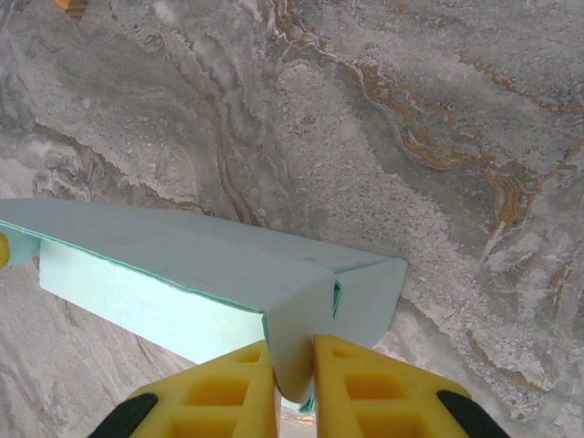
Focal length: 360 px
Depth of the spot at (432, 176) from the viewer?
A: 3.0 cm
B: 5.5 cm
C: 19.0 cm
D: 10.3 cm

C

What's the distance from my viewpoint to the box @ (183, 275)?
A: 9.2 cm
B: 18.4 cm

A

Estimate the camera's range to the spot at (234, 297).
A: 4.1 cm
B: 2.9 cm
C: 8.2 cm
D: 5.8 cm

C

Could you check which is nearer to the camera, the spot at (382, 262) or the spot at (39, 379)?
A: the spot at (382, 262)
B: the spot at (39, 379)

A

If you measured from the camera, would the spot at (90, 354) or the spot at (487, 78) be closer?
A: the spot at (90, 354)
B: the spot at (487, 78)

B

